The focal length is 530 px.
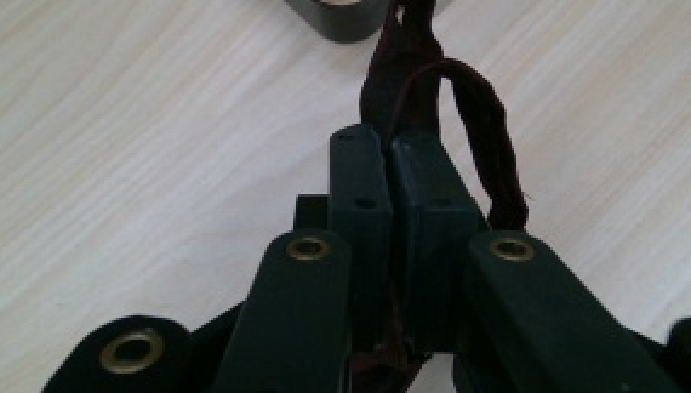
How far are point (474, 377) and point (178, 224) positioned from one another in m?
0.17

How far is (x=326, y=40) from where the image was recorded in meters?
0.24

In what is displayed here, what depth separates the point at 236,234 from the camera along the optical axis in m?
0.22

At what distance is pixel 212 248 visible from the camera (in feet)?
0.73

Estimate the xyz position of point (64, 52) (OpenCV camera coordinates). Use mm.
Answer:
(-138, -71, 254)

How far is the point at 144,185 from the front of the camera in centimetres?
23.3

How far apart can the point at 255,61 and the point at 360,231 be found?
177 millimetres

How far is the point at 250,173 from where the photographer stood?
0.23m

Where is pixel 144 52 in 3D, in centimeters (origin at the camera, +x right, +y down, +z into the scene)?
(-9.7, -7.0, 25.0)

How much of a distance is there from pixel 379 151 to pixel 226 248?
132 mm

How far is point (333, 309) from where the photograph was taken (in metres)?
0.07

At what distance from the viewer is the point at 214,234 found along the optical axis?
8.87 inches

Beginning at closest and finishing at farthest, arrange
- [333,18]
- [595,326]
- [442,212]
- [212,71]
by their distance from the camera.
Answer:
[595,326]
[442,212]
[333,18]
[212,71]

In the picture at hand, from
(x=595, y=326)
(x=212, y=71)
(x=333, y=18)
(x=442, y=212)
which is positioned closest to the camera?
(x=595, y=326)

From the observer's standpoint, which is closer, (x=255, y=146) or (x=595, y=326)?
(x=595, y=326)

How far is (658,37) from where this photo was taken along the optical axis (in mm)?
228

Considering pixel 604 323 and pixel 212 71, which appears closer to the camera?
pixel 604 323

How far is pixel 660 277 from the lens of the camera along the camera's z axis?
20.5cm

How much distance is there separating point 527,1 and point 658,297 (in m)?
0.14

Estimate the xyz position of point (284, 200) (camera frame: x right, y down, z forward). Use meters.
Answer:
(-0.026, 0.001, 0.226)

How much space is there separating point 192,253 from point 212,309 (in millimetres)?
25

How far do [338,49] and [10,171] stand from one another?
0.529ft
